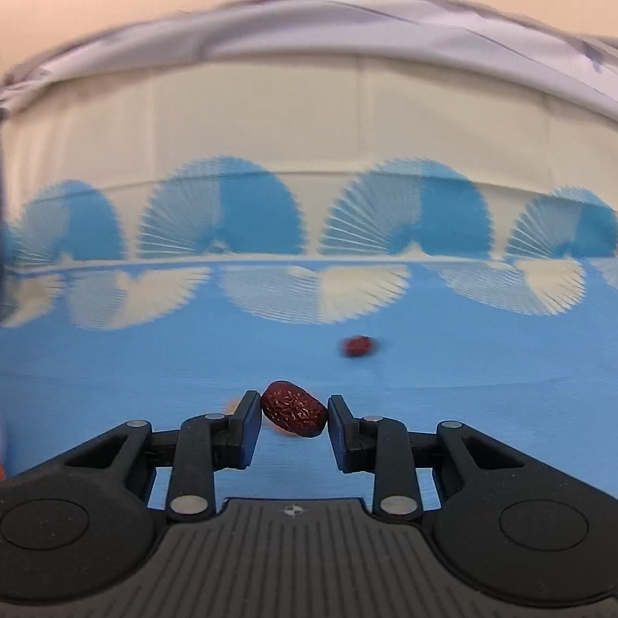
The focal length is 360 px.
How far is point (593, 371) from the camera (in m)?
0.287
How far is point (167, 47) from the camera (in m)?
0.403
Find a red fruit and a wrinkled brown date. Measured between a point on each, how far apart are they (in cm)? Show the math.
Red fruit: pixel (357, 346), depth ~ 35.7 cm
Wrinkled brown date: pixel (288, 406), depth ~ 13.7 cm
Difference in the image plane ~ 6.6 cm
Depth difference = 35.7 - 13.7 = 22.0 cm
Total distance = sqrt(difference in the image plane**2 + depth difference**2) = sqrt(6.6**2 + 22.0**2) = 23.0 cm
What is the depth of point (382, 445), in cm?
8.3
